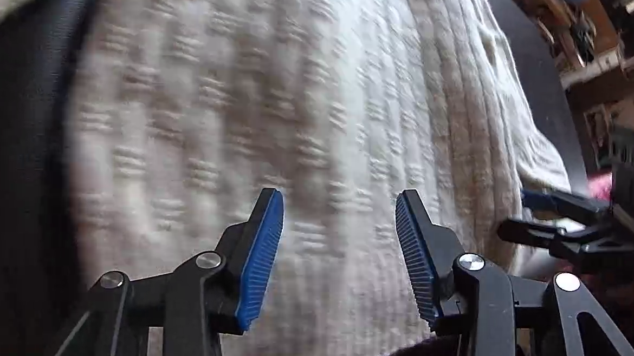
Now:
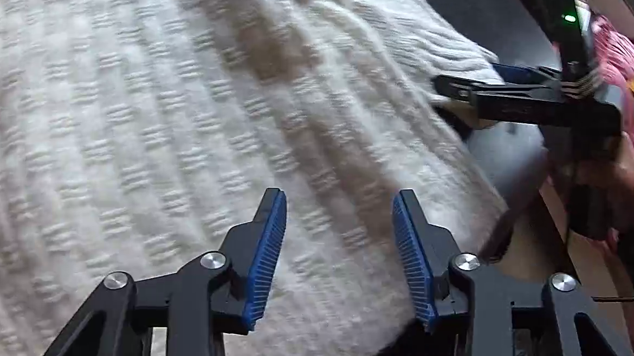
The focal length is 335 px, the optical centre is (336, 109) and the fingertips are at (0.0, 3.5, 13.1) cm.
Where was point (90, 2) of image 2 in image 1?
out of view
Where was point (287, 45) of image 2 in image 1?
[479, 95]
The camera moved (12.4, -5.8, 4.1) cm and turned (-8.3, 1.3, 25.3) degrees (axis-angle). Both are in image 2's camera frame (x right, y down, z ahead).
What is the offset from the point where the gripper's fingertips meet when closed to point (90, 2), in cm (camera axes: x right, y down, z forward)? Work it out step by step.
Same point in image 1: out of view, so can't triangulate
Depth by eye ~ 17.7 cm
Right of the camera ~ -17.1 cm
Down from the camera ~ -7.4 cm
Offset = (right, down, depth) - fingertips = (-17.1, -7.4, 17.7) - (0.0, 3.5, 13.1) = (-17.1, -10.9, 4.6) cm
Is that point where the fingertips would close? no
